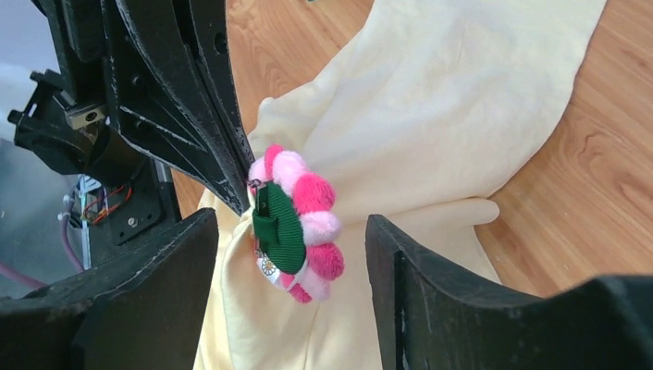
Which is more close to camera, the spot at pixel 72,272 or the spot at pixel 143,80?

the spot at pixel 143,80

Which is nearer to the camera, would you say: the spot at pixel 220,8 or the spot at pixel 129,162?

the spot at pixel 220,8

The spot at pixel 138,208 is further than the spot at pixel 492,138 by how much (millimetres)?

about 147 mm

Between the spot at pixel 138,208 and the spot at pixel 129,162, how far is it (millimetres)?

about 57 mm

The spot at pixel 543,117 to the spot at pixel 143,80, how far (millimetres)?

about 299 mm

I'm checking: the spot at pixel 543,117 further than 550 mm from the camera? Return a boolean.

false

